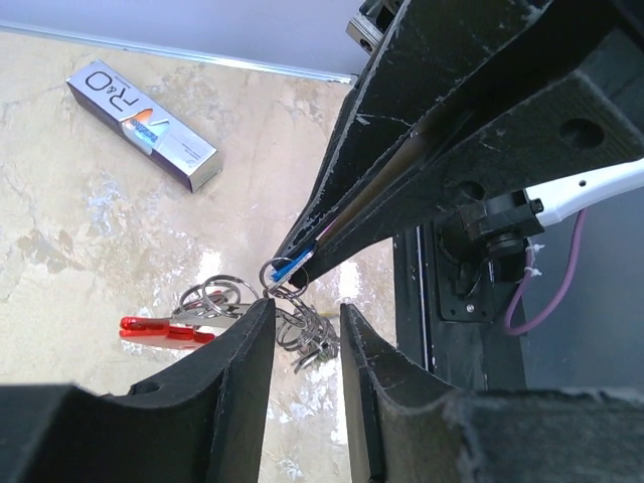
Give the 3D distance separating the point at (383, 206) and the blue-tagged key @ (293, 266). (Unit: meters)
Approx. 0.044 m

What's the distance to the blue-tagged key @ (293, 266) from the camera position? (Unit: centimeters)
Approx. 14.3 cm

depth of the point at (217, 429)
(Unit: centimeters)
Approx. 6.9 cm

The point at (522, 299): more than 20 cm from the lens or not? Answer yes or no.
Yes

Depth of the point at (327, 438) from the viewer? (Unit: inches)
Approx. 15.7 in

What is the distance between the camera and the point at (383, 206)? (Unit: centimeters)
Approx. 11.7 cm

